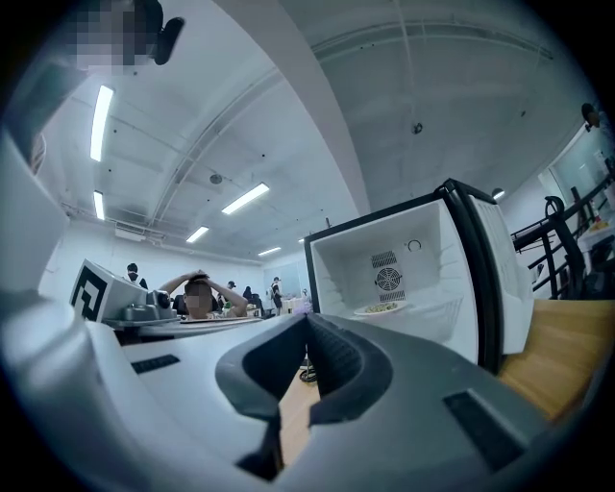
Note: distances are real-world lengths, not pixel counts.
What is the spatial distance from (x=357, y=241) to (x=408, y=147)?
3.23m

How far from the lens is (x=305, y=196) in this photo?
3.74 m

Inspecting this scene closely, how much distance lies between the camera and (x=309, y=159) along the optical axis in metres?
2.70

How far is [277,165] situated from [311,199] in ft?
4.66

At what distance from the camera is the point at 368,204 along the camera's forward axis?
2.05 meters

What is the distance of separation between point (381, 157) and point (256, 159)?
250.8cm

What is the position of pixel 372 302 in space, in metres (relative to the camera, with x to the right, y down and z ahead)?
(0.233, 0.209, 0.478)

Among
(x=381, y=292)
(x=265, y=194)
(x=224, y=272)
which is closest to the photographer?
(x=381, y=292)

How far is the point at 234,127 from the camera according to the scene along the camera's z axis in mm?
1807

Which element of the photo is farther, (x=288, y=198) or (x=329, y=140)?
(x=288, y=198)

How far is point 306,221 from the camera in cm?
495.7

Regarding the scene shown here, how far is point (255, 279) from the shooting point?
221.93 inches

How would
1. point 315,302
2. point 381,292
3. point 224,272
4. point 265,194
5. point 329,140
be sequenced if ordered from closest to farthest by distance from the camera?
point 315,302
point 381,292
point 329,140
point 265,194
point 224,272

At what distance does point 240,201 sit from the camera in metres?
2.55

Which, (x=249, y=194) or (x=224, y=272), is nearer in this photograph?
(x=249, y=194)

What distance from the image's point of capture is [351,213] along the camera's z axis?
4838 millimetres

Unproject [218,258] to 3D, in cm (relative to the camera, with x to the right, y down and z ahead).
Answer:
(-355.2, 57.8, 523.3)

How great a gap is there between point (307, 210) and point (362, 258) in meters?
3.99

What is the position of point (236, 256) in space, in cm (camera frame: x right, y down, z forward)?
(-293.8, 48.1, 564.2)

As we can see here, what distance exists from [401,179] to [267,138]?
3205mm

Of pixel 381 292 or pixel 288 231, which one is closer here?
pixel 381 292

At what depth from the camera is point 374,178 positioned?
3087 mm

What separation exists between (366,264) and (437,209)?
1.003 feet
